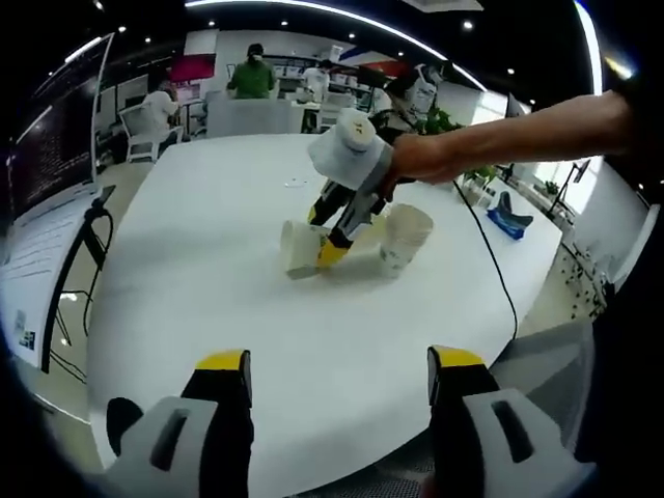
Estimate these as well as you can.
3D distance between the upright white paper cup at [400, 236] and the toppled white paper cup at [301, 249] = 15 centimetres.
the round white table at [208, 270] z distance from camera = 31 centimetres.
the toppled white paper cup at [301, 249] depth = 31 centimetres.
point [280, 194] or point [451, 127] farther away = Point [451, 127].
